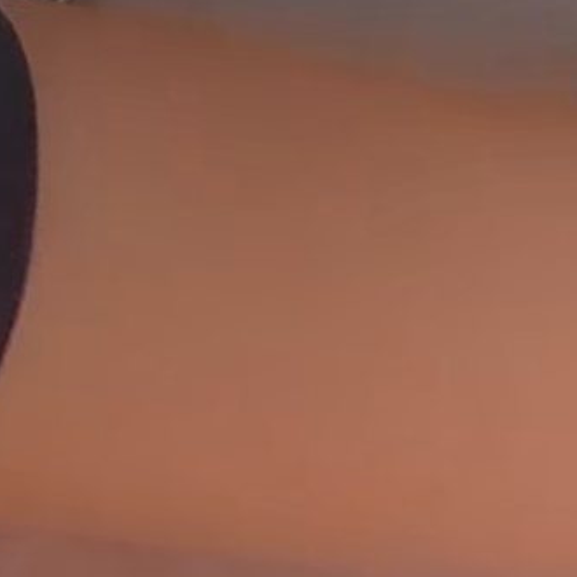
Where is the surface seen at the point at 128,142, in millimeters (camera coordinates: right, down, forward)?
(-22, -20, 178)

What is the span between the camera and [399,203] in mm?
189

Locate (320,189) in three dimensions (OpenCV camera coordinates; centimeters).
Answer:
(0.5, -1.4, 18.6)

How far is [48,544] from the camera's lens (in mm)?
484

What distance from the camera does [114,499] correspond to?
7.53 inches

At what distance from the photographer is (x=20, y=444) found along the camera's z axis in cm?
17.9

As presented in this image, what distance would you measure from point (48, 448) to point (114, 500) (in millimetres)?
15

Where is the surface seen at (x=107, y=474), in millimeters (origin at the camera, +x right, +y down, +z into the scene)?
(-26, 27, 188)

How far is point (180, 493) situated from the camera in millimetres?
193

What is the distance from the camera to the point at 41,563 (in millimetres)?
480

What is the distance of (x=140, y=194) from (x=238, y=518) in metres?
0.052

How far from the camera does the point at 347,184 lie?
187mm

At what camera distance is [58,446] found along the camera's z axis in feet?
0.598

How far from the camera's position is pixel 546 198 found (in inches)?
7.53
